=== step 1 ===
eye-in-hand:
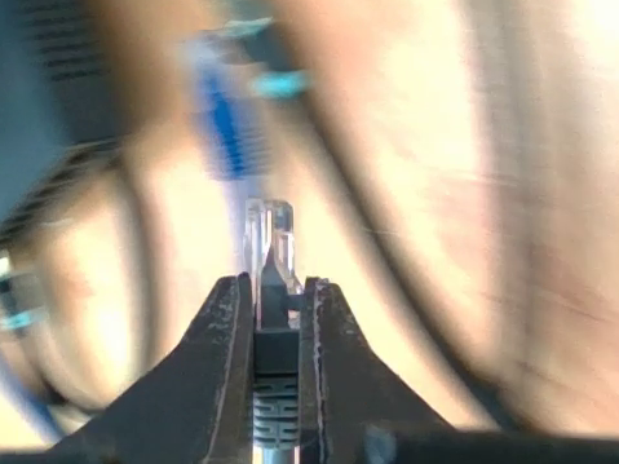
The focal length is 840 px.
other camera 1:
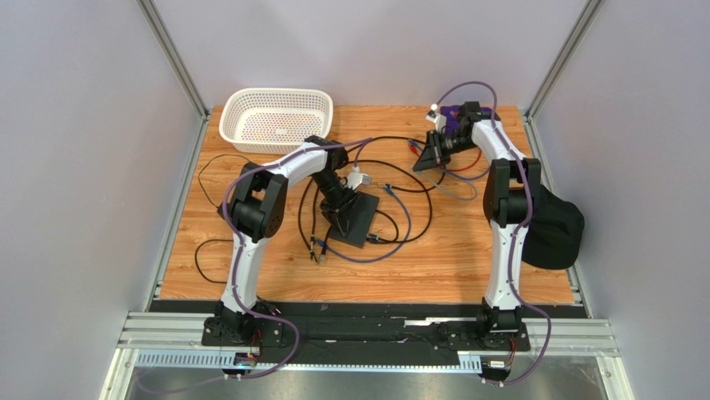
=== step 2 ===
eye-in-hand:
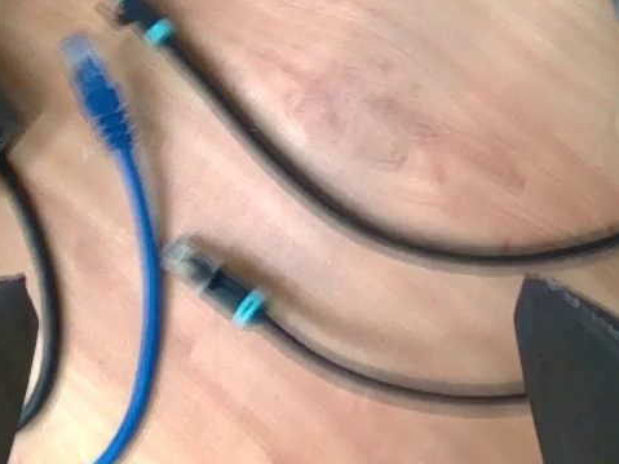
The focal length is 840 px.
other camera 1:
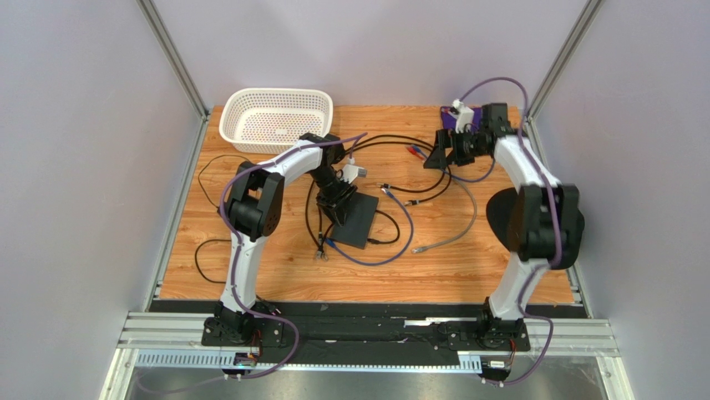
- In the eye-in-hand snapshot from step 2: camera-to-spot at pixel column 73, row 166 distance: 31.4 centimeters
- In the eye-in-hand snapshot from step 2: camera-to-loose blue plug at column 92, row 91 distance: 29.6 centimeters
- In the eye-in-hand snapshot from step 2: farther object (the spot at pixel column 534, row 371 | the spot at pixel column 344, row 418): the spot at pixel column 344, row 418
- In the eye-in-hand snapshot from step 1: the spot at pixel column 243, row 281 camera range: 14.2 centimeters
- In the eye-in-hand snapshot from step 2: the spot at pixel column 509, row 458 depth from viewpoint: 25.8 centimeters
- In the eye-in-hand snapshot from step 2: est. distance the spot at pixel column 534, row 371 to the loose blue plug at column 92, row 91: 20.8 centimeters
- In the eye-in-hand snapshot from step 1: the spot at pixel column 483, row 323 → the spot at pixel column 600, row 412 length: 3.4 centimeters
